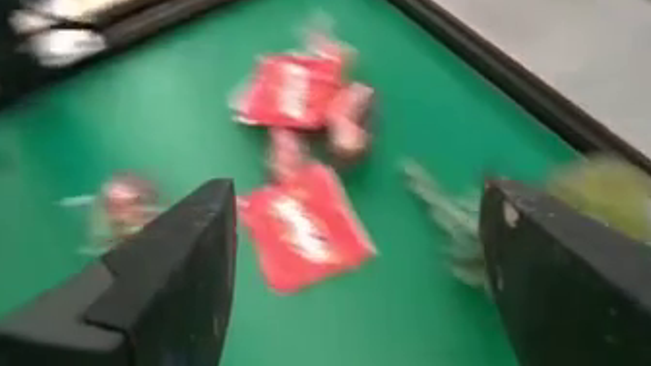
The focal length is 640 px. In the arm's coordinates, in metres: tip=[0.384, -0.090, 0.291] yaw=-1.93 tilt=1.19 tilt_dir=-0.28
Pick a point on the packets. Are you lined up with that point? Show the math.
Packets: pixel (299, 93)
Spot straight below the gripper: below the picture
Error right in the picture: about -0.052 m
Error up in the picture: about 0.319 m
Picture right, in the arm's axes = (cos(yaw), sin(yaw)) = (cos(-1.93), sin(-1.93)) = (-0.352, -0.936)
Picture up, in the arm's axes = (-sin(yaw), cos(yaw)) = (0.936, -0.352)
Move = error right * picture right + error up * picture up = -0.052 * (-0.352, -0.936) + 0.319 * (0.936, -0.352) = (0.317, -0.064) m
Goal = tip + move = (0.384, -0.090) + (0.317, -0.064) = (0.701, -0.154) m
Distance to move = sqrt(0.317^2 + (-0.064)^2) = 0.323 m
Lined up (within 0.02 m)? 0.323 >= 0.02, so no
